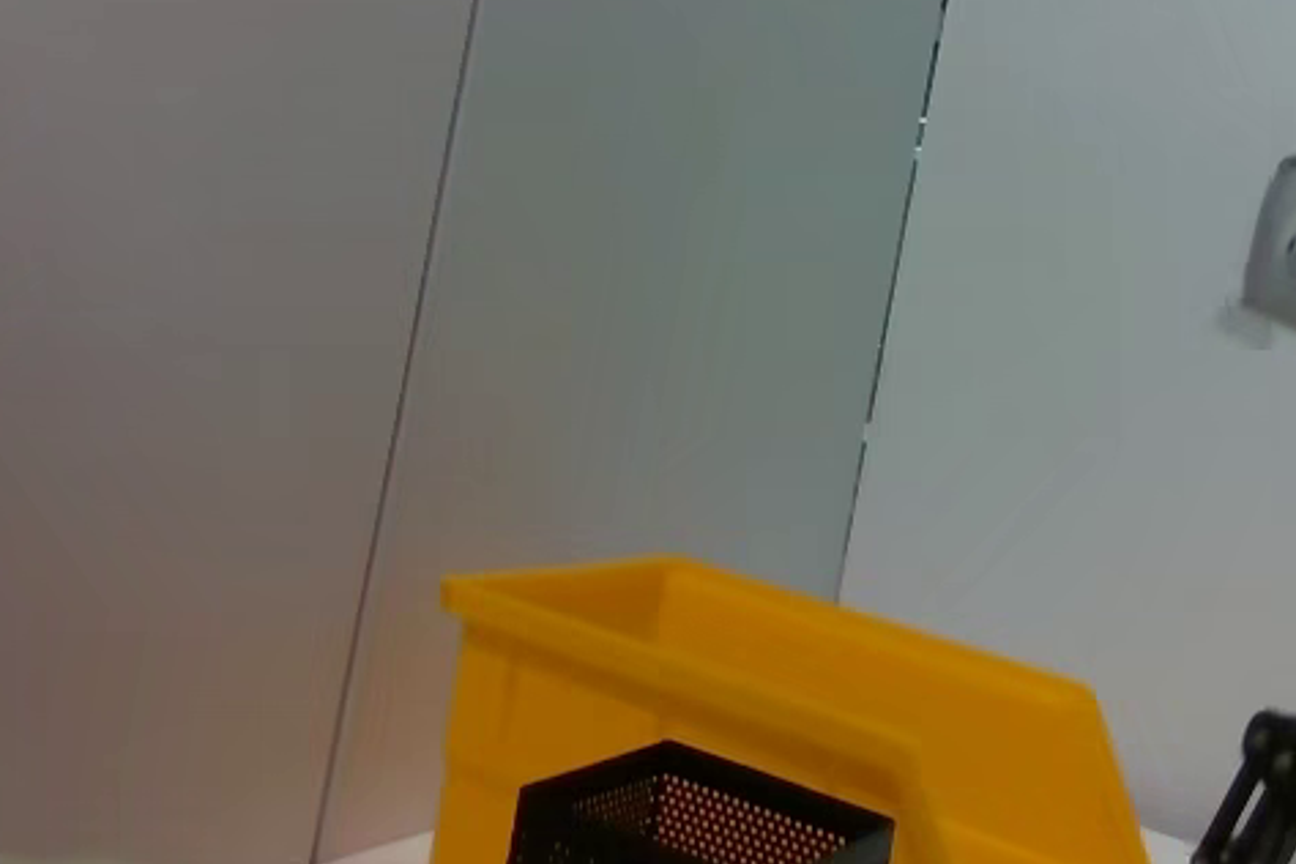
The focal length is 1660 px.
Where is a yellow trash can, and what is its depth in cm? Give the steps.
Position in the image: (591, 663)
Opposite edges: (452, 716), (1100, 716)
Apparent size = 1100 − 452 = 648 px
True size ≈ 21.9 cm
Distance = focal length × true size ÷ apparent size = 1660 × 21.9 ÷ 648 = 56.1 cm
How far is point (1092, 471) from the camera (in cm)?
89.8
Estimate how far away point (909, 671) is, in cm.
60.5
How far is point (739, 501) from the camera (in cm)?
83.5
